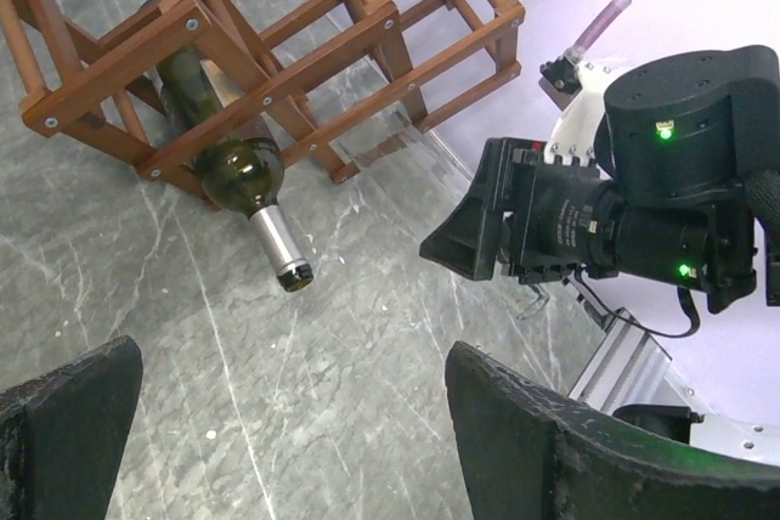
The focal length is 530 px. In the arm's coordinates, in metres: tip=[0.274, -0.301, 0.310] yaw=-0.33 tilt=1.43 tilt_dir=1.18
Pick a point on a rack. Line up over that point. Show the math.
Rack: at (286, 74)
Spot straight below the gripper: (142, 491)
Gap right in the image ≈ 0.032 m
Gap up in the image ≈ 0.265 m
Image right, in the arm's axes = (cos(yaw), sin(yaw)) = (cos(-0.33), sin(-0.33)) = (0.946, -0.324)
Image up, in the arm's axes = (-sin(yaw), cos(yaw)) = (0.324, 0.946)
Move = gap right × image right + gap up × image up = 0.032 × (0.946, -0.324) + 0.265 × (0.324, 0.946) = (0.116, 0.240) m
Target = tip + move = (0.274, -0.301) + (0.116, 0.240) = (0.390, -0.061) m
Length of the move = √(0.116² + 0.240²) = 0.267 m
Lined up before moving (within 0.02 m)? 0.267 ≥ 0.02, so no
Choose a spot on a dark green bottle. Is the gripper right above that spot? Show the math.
Dark green bottle: at (237, 171)
Spot straight below the gripper: (142, 491)
Gap right in the image ≈ 0.022 m
Gap up in the image ≈ 0.235 m
Image right, in the arm's axes = (cos(yaw), sin(yaw)) = (cos(-0.33), sin(-0.33)) = (0.946, -0.324)
Image up, in the arm's axes = (-sin(yaw), cos(yaw)) = (0.324, 0.946)
Move = gap right × image right + gap up × image up = 0.022 × (0.946, -0.324) + 0.235 × (0.324, 0.946) = (0.097, 0.215) m
Target = tip + move = (0.274, -0.301) + (0.097, 0.215) = (0.371, -0.086) m
Length of the move = √(0.097² + 0.215²) = 0.236 m
Lined up (within 0.02 m)? 0.236 ≥ 0.02, so no
